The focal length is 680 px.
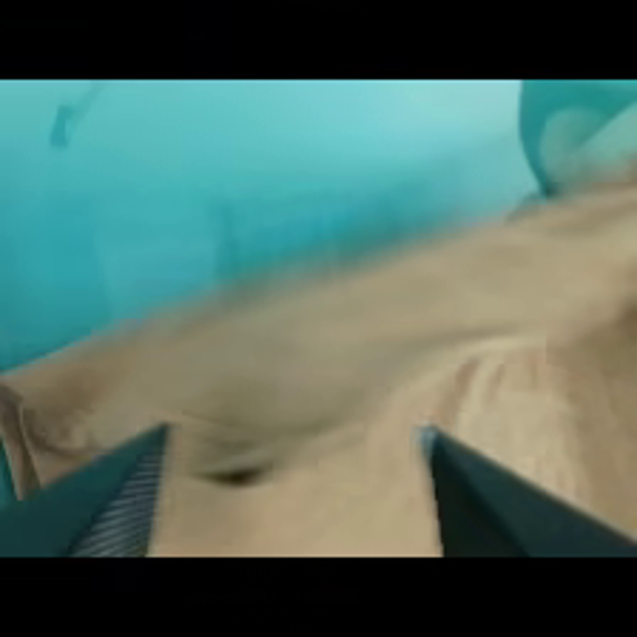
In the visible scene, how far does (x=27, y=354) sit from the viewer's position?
272mm

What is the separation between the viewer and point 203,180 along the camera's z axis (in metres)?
0.34

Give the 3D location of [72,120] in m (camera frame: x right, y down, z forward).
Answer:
(-0.100, -0.093, 0.305)

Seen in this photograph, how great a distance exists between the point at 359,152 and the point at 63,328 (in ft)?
0.67

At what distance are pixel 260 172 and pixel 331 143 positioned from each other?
0.180ft

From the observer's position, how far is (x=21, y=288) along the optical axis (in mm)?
276

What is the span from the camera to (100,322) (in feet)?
0.95

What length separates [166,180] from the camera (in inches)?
12.78

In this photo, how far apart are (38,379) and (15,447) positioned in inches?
1.09

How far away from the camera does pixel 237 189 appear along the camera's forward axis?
0.35 metres

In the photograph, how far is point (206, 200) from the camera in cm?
33.5

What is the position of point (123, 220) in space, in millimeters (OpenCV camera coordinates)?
(-78, -49, 308)

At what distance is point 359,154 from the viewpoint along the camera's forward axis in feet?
1.31

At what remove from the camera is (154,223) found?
0.32 metres

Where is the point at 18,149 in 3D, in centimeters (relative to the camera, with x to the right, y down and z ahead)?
(-11.8, -7.7, 29.0)
